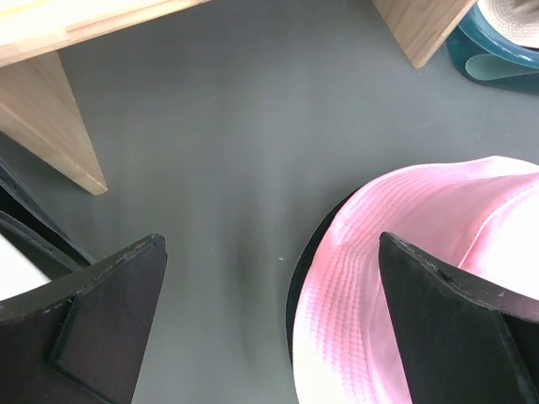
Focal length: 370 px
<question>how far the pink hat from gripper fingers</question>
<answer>Close to 10.0 centimetres.</answer>
